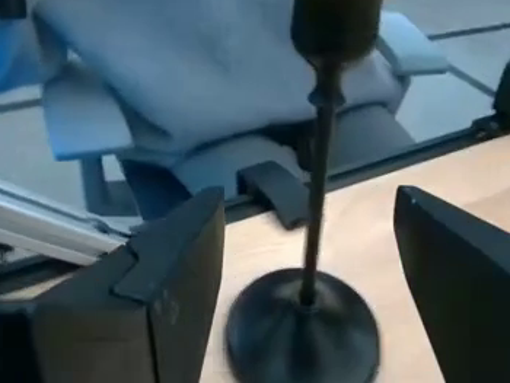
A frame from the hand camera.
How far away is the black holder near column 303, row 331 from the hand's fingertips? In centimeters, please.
11.7 centimeters.
